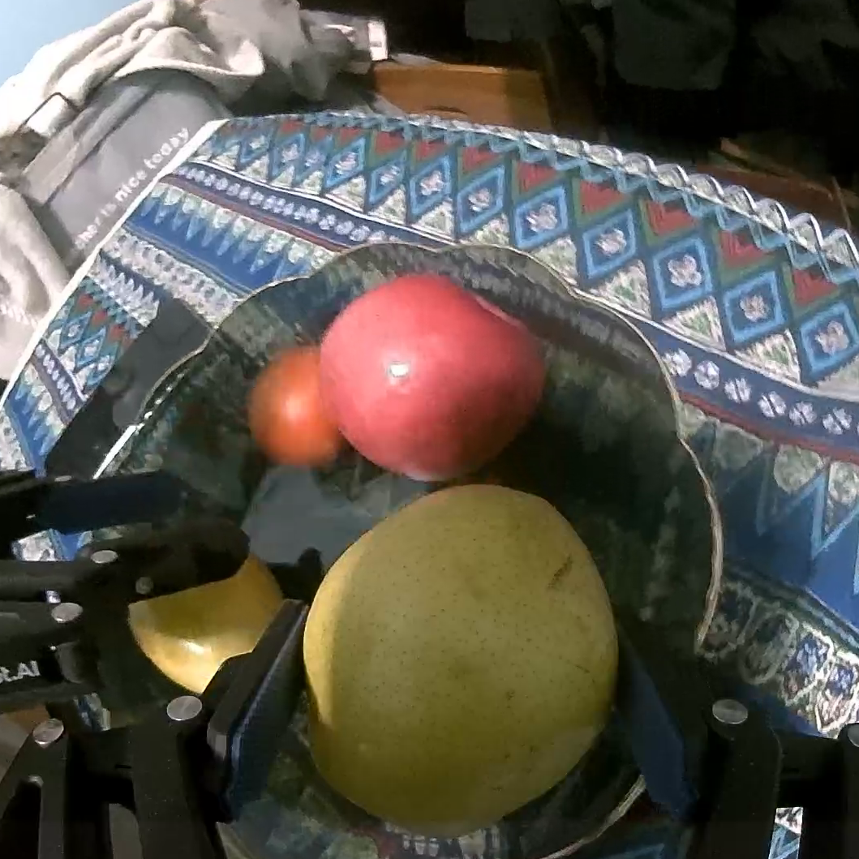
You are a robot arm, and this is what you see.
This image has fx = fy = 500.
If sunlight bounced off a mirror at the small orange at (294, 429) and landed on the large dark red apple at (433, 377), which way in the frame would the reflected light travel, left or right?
right
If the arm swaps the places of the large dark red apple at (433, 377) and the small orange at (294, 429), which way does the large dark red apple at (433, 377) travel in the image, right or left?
left
